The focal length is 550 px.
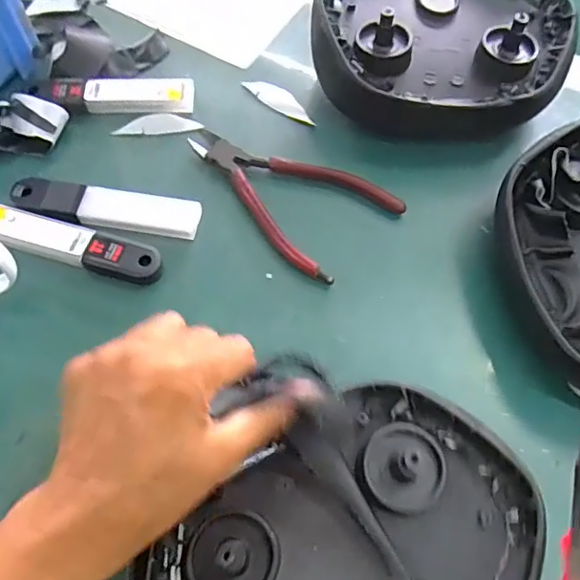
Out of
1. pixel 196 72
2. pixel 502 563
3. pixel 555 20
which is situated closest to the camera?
pixel 502 563

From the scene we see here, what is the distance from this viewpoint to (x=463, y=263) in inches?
14.76

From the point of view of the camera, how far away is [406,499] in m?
0.26

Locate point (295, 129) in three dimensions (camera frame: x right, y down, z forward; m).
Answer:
(0.005, -0.124, 0.431)

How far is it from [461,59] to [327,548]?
0.35 m

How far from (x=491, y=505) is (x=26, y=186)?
35.6cm

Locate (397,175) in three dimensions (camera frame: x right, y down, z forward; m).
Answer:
(0.080, -0.085, 0.410)

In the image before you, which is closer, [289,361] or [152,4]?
[289,361]

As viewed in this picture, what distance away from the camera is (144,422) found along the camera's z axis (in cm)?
21.9

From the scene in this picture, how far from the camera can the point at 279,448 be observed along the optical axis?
28.4cm

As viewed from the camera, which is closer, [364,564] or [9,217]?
[364,564]

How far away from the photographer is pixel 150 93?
0.43 m

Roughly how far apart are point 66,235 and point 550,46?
36.7cm

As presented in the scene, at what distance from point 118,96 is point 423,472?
1.152ft

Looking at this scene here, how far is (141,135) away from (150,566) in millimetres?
307

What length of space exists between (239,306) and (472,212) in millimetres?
178

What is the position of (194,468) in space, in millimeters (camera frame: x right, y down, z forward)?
(-39, 74, 226)

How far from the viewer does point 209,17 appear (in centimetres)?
57.9

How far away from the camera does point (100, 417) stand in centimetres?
22.5

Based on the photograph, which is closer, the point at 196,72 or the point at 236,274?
the point at 236,274

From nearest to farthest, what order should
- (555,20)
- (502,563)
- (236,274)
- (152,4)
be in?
(502,563) → (236,274) → (555,20) → (152,4)

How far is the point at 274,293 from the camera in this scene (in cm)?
36.6

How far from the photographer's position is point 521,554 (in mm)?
240
